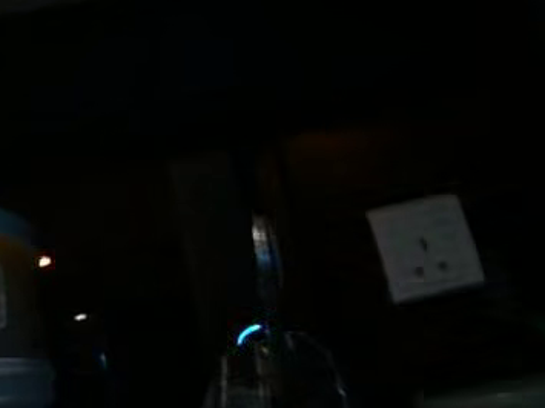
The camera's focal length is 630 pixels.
Question: does the surface at [272, 368] exceed 4 centimetres in distance from the camera
Return a boolean.
Answer: true

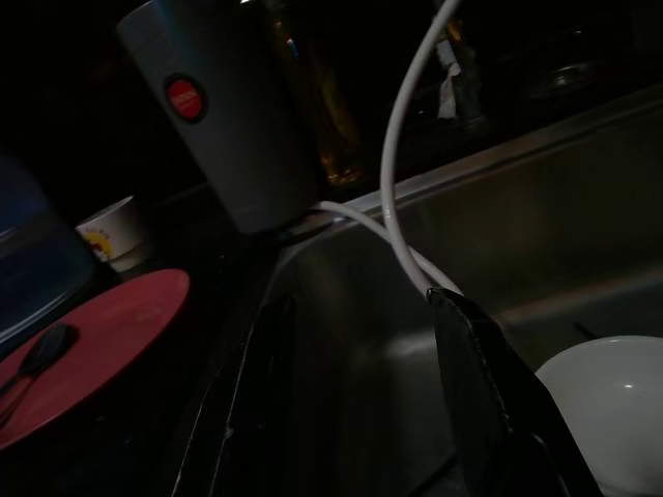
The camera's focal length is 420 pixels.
Question: does the surface at [550, 134] exceed 20 centimetres in distance from the camera
Return a boolean.
Answer: true

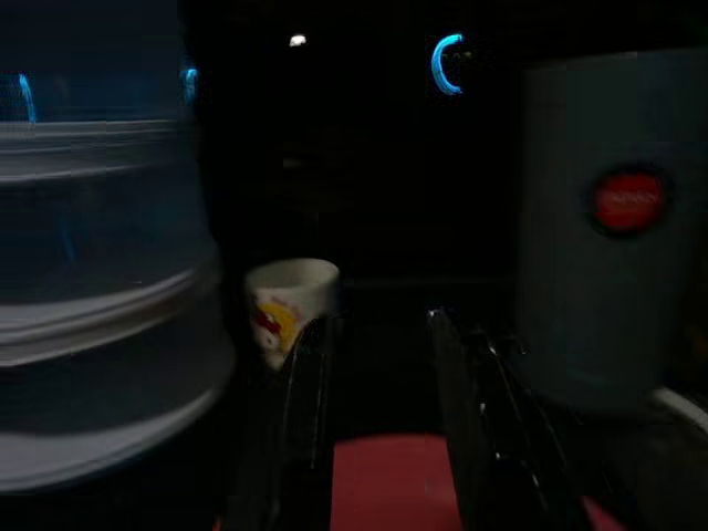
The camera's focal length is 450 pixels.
Question: does the surface at [218, 274] exceed 80 centimetres in distance from the camera
Return a boolean.
Answer: false

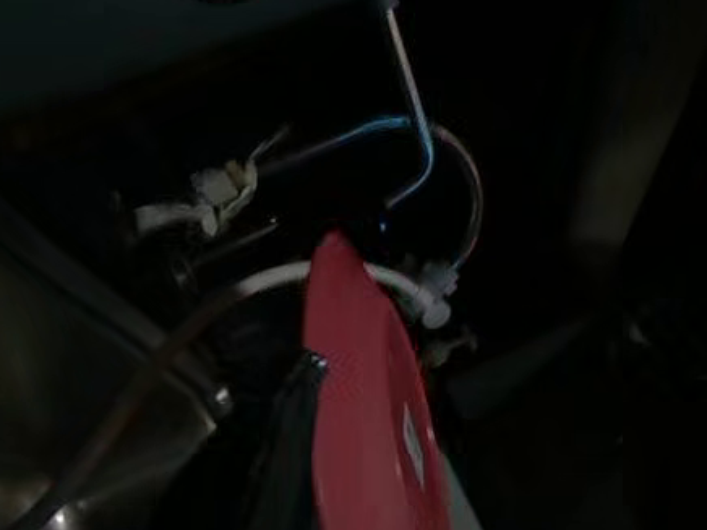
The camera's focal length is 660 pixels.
Question: does the surface at [99, 213] exceed 40 centimetres in distance from the camera
Return a boolean.
Answer: true

